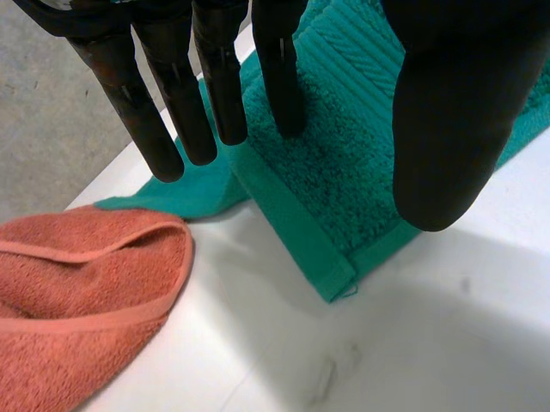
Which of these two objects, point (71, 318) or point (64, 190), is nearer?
point (71, 318)

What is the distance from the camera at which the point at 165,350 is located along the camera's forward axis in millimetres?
165

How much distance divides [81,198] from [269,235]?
0.469 meters

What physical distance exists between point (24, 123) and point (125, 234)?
0.406 meters

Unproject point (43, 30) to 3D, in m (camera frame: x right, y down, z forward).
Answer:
(-0.343, -0.264, 0.494)

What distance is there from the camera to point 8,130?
49.5 centimetres

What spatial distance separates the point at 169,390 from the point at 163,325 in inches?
1.37

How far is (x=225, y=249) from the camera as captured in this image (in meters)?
0.192

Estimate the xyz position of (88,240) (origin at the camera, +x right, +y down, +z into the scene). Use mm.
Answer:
(-142, 24, 256)

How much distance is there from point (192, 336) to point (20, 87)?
0.529m

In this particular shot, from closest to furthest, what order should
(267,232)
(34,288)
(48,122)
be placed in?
(267,232)
(34,288)
(48,122)

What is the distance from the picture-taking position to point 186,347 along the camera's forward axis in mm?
161

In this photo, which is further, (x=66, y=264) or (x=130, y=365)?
(x=66, y=264)

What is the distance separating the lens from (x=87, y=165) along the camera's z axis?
562mm

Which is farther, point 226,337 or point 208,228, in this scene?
point 208,228

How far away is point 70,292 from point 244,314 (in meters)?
0.141

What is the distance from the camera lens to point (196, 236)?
0.214 m

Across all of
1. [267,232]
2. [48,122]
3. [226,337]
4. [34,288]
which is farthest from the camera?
[48,122]

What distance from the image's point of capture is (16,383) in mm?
170

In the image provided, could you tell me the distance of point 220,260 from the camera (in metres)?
0.188

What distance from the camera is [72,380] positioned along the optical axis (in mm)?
168

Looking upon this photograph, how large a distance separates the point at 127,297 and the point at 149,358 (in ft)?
0.158

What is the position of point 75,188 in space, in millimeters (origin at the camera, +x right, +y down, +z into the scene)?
(-335, -34, 559)
